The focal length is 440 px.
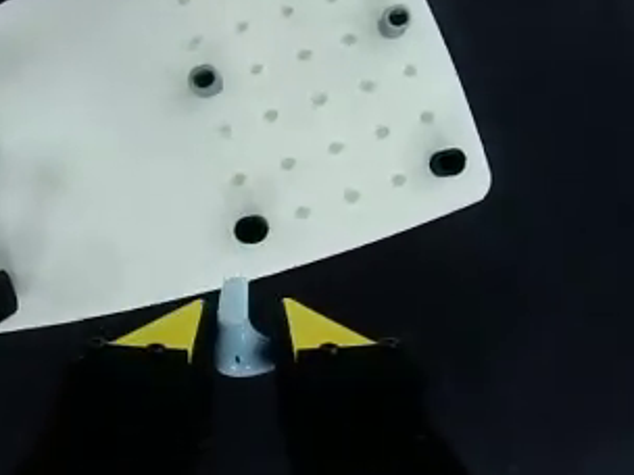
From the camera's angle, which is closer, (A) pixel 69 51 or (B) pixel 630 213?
(A) pixel 69 51

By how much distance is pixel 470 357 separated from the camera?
19.0 centimetres

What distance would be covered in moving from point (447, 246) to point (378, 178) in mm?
43

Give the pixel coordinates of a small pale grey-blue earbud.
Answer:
(236, 338)

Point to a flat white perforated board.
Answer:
(140,121)

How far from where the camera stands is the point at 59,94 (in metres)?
0.159

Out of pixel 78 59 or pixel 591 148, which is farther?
pixel 591 148

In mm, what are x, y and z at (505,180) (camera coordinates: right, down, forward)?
(83, -22, 181)

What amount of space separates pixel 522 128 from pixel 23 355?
0.256m

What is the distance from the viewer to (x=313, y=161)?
16.9 cm

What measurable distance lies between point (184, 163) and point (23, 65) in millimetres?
92

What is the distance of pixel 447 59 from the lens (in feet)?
0.550

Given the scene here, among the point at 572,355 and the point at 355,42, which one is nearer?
the point at 355,42

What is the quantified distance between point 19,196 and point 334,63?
14.9 centimetres

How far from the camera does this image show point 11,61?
0.154 m

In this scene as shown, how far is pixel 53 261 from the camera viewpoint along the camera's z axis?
16.7 cm

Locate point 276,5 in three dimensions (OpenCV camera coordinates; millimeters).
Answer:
(-15, -94, 161)

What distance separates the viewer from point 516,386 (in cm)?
19.4

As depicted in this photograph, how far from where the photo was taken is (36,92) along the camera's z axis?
157 millimetres
